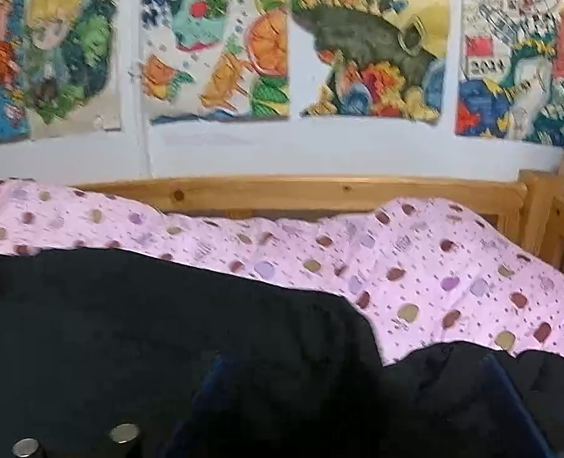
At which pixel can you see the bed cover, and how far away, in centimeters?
(474, 270), 33.7 centimeters

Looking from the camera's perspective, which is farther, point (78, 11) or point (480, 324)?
point (78, 11)

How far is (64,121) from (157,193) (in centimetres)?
28.5

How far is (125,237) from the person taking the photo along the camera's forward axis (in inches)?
17.08

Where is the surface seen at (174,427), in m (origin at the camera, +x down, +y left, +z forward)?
(0.044, 0.026, 0.077)

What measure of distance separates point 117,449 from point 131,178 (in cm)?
70.2

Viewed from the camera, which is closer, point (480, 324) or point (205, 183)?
point (480, 324)

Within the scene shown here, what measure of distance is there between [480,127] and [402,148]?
0.145m

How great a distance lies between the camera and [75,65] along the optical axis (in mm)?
614

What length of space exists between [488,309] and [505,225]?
0.363 m

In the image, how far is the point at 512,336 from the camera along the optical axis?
25.3 centimetres

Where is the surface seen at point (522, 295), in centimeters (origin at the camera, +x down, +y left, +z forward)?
(5.9, -21.3, 29.0)

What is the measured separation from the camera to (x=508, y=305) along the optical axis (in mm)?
283

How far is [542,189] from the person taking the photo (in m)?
0.523

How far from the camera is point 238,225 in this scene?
465 millimetres

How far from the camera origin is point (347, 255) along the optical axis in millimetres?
410

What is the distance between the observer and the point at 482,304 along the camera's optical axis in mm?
293
